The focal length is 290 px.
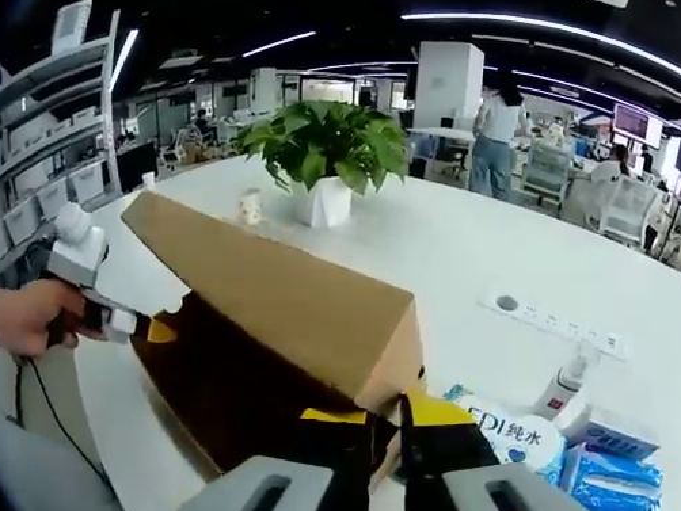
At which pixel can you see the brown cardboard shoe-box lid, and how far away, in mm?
(280, 302), 106 mm

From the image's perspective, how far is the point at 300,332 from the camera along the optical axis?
94mm

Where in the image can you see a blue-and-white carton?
[619,445]

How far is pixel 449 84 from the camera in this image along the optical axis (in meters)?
4.186

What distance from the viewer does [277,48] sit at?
480.9 centimetres

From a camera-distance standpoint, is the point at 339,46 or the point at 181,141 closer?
the point at 181,141

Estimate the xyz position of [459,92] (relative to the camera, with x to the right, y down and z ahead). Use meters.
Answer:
(1.981, -2.923, 4.156)

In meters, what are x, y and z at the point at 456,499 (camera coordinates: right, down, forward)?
(0.022, 0.054, 0.042)

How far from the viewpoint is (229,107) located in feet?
17.580

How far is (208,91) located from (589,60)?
296.28 inches

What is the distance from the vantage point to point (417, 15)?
294.3 cm

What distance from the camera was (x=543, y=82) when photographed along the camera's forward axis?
13.700 ft

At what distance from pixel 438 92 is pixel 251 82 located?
13.262ft

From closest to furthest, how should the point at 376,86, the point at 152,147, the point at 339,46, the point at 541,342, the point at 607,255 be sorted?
the point at 541,342 → the point at 607,255 → the point at 152,147 → the point at 339,46 → the point at 376,86

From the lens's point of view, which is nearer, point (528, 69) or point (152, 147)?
point (152, 147)

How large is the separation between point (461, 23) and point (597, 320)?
5.084 m

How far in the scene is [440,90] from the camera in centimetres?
432.1

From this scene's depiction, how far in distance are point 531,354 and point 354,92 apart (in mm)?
6562

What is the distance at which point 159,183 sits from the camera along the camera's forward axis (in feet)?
4.025
